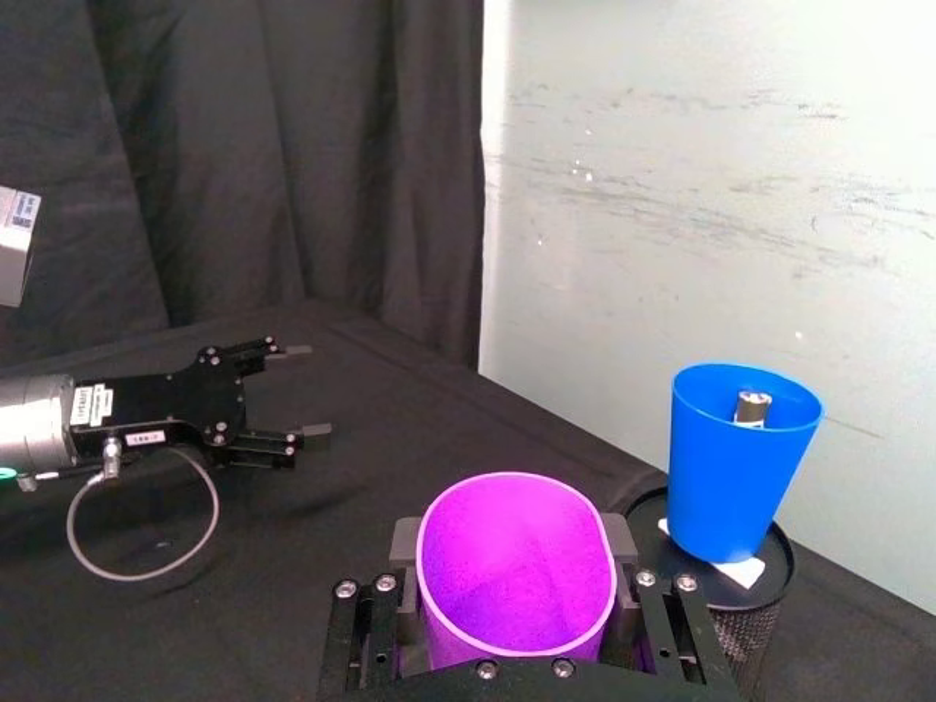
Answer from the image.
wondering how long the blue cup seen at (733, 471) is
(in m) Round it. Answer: 0.09 meters
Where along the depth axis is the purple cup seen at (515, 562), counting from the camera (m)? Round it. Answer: 0.17 meters
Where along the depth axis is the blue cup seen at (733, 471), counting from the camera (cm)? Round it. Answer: 24 centimeters
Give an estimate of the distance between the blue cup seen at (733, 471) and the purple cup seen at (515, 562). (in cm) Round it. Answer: 12 centimeters
